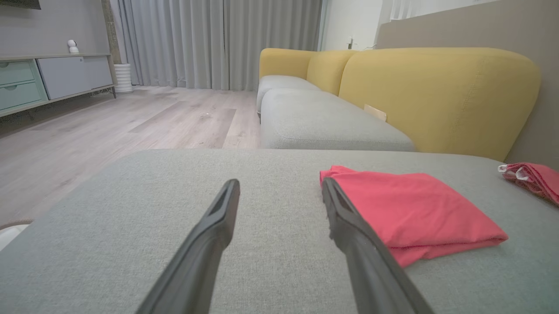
Next: the point at (357, 78) or the garment located at (415, 214), which is closer to the camera? The garment located at (415, 214).
Next: the point at (293, 71) or the point at (204, 270), which is closer to the camera? The point at (204, 270).
Next: the point at (479, 117) or the point at (362, 19), which is closer to the camera? The point at (479, 117).
